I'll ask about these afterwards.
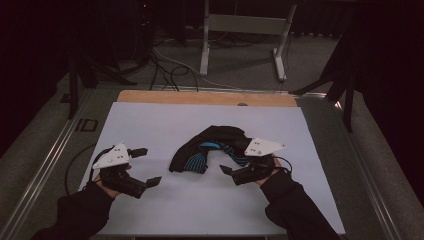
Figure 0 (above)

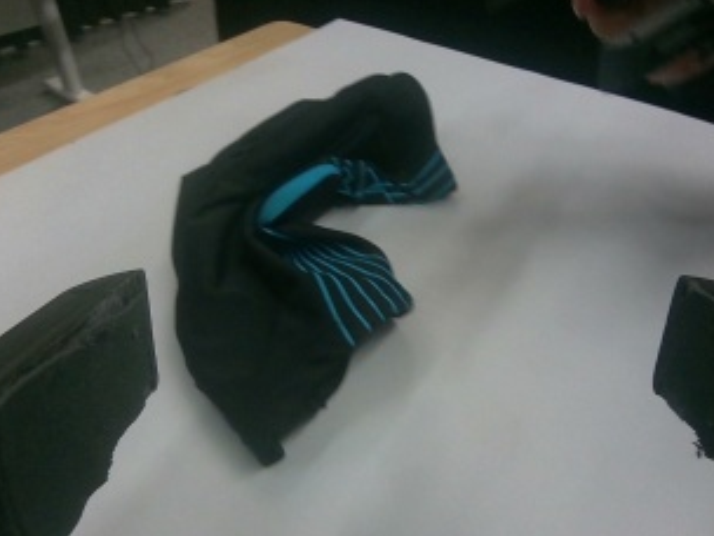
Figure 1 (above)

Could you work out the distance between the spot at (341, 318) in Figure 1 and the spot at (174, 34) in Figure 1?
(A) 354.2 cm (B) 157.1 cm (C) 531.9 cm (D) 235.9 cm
D
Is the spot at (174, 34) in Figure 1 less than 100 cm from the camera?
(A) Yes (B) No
B
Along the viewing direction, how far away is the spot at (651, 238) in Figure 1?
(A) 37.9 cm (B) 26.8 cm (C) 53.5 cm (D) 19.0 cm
A
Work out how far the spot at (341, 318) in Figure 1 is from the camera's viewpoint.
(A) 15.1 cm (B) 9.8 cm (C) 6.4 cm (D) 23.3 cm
D
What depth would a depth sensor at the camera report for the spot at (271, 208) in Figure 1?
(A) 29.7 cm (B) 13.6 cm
A
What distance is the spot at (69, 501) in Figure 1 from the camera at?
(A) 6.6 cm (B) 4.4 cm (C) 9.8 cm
A
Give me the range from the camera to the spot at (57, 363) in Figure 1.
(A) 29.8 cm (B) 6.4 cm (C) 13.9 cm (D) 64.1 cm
B
